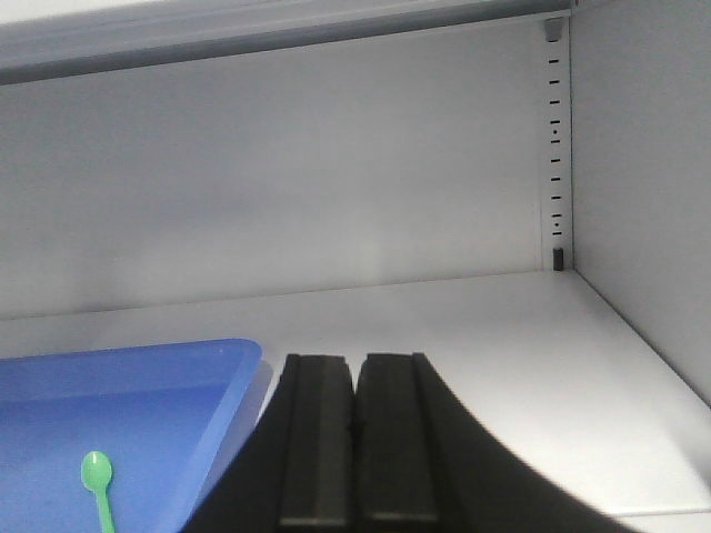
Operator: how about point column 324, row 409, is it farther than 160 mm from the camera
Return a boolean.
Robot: False
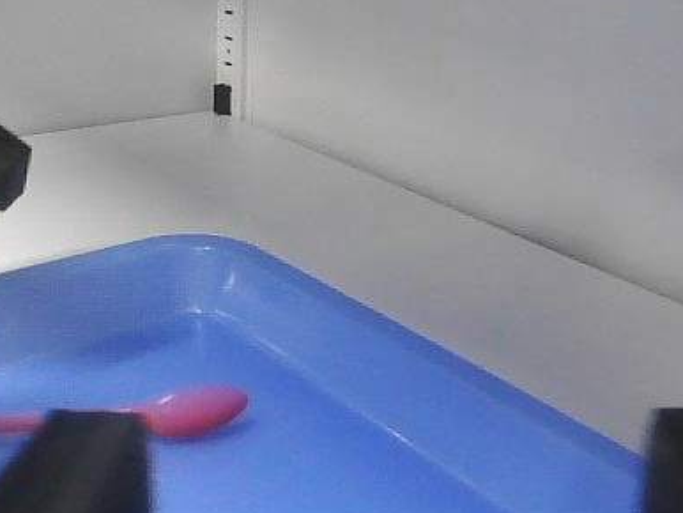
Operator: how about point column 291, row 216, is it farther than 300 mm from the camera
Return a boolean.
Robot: True
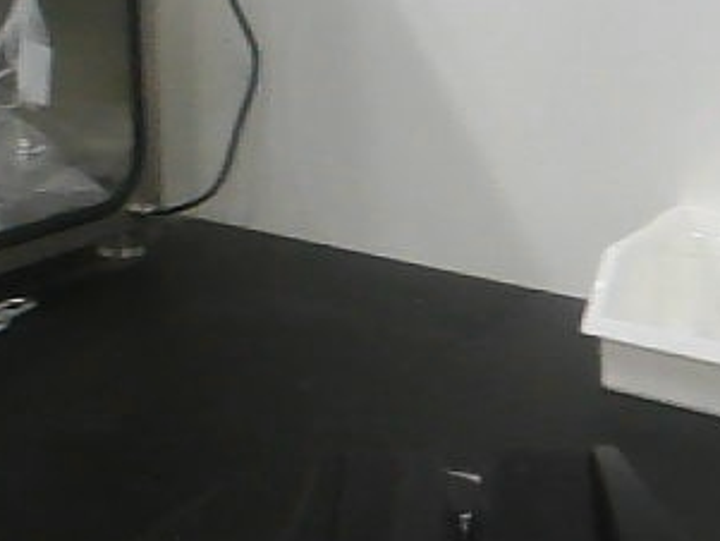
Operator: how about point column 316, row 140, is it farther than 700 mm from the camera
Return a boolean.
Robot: True
